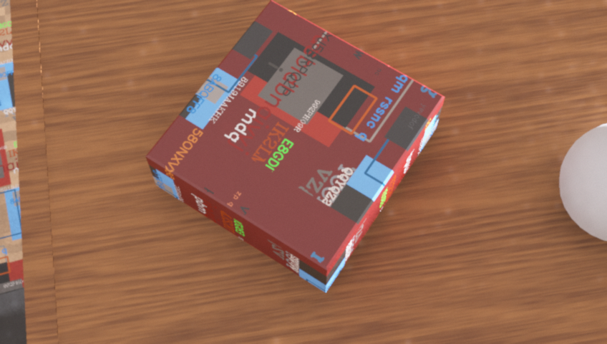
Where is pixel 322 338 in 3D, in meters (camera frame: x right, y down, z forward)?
(0.007, 0.059, 0.328)

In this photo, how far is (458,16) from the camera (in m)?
0.38

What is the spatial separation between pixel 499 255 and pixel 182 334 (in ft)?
0.39

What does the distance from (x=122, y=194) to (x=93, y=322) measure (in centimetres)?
4.9

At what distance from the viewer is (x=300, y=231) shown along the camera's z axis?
0.32 metres

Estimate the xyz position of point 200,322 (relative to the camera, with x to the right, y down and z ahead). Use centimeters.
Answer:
(-3.7, 5.3, 33.0)

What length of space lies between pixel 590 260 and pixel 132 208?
0.558 ft

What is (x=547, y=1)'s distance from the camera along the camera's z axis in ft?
1.26

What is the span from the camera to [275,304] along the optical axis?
333 millimetres

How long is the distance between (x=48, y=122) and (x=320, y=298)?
127 mm

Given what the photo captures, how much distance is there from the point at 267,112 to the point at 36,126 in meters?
0.10

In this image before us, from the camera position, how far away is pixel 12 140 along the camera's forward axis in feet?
6.14

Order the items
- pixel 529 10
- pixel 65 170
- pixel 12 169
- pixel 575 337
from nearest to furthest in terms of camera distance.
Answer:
1. pixel 575 337
2. pixel 65 170
3. pixel 529 10
4. pixel 12 169

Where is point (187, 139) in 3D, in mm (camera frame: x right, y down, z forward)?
(-41, -12, 329)

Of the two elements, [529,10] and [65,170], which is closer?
[65,170]

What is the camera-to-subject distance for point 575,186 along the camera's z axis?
1.047ft

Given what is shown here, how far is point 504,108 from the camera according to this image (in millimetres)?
365

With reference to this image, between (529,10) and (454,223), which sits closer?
(454,223)

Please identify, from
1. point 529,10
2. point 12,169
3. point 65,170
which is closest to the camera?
point 65,170

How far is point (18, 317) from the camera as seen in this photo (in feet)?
2.68

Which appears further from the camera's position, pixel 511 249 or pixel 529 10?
pixel 529 10

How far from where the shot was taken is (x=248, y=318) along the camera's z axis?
33.1 cm

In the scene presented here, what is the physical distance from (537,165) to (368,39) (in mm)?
85
